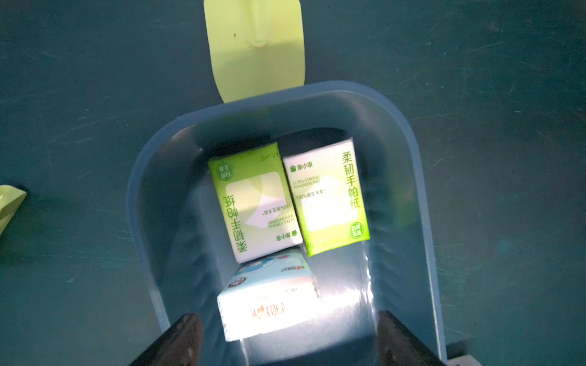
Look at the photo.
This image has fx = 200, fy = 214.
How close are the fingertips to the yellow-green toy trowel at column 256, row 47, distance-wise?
0.165m.

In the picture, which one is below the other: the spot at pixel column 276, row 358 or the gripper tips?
The spot at pixel column 276, row 358.

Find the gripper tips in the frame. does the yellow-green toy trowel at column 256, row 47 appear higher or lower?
Higher.

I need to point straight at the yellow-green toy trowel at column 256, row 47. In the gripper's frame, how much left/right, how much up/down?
0.024m left, 0.111m up.

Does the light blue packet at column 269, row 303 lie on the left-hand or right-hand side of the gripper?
Left.

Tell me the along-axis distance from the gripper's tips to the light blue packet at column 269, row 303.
0.013m.

